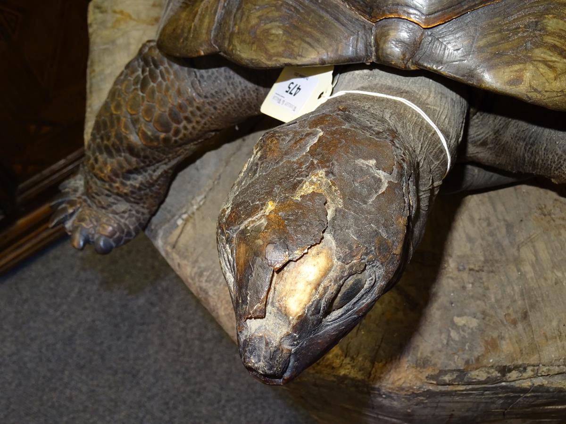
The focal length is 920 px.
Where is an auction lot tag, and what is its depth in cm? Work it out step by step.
Location: (297, 91)
Endpoints: (265, 113), (333, 67)
Apparent span = sqrt((333 - 265)**2 + (113 - 67)**2) = 82 px
True span ~ 6.7 cm
Distance from the camera = focal length * true span / apparent span = 920 * 6.7 / 82 = 75.2 cm
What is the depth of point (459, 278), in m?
0.829
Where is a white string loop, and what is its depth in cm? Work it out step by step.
Location: (401, 100)
Endpoints: (325, 92), (447, 144)
Apparent span = sqrt((447 - 325)**2 + (144 - 92)**2) = 133 px
True span ~ 9.7 cm
Distance from the camera = focal length * true span / apparent span = 920 * 9.7 / 133 = 67.1 cm
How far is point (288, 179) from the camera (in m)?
0.565
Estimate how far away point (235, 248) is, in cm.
55.9
